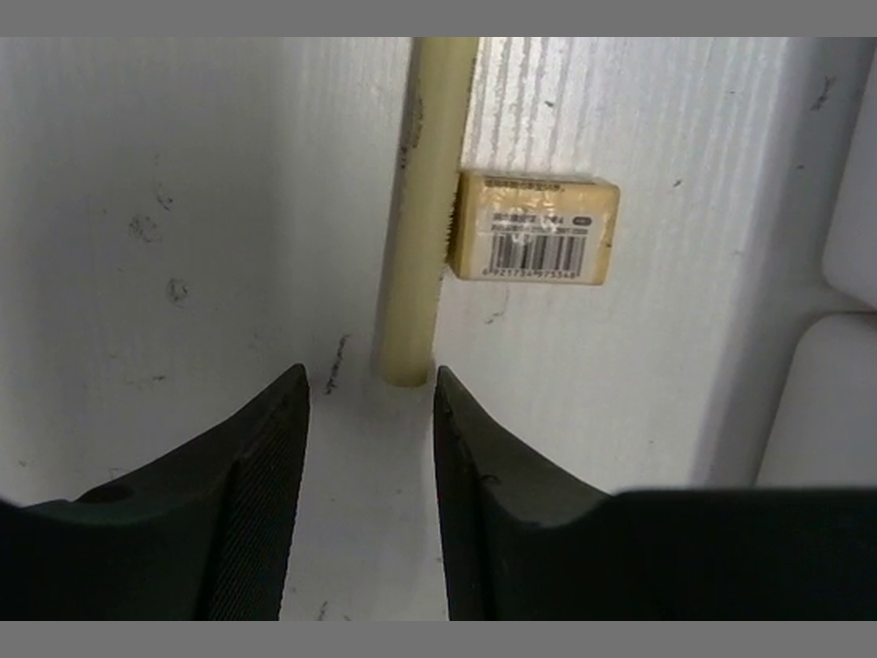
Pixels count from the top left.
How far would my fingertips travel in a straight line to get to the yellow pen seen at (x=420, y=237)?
0.037 m
